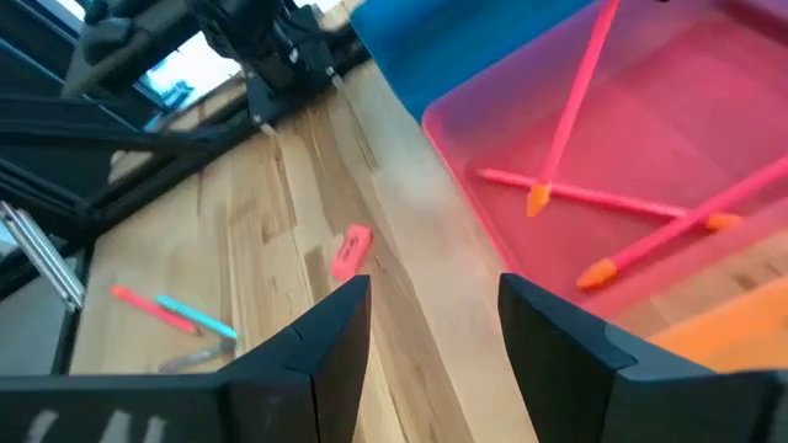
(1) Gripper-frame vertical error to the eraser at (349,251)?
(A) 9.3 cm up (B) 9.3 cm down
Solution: (B) 9.3 cm down
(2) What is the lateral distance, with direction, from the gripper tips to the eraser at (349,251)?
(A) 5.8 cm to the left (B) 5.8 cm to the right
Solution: (A) 5.8 cm to the left
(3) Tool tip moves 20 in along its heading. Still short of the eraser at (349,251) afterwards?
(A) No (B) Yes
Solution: (A) No
